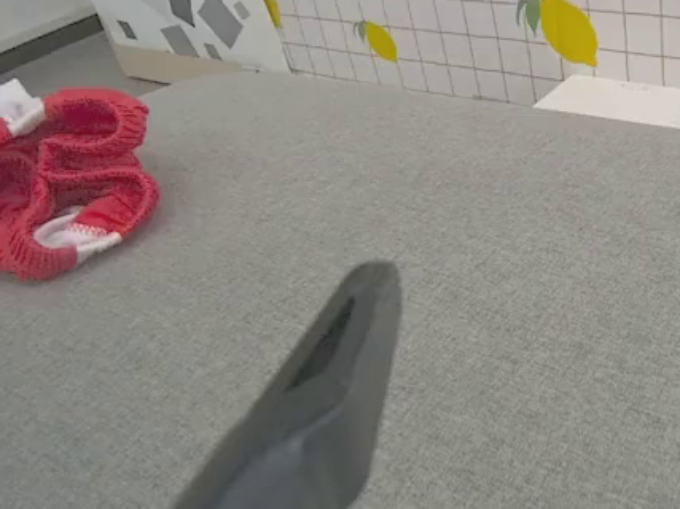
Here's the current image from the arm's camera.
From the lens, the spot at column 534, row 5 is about 98.0 centimeters away.
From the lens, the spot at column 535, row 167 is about 39.0 centimeters away.
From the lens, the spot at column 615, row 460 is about 22.7 centimeters away.
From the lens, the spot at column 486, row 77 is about 110.5 centimeters away.
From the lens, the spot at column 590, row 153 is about 39.0 centimeters away.
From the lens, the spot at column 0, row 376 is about 35.6 centimeters away.
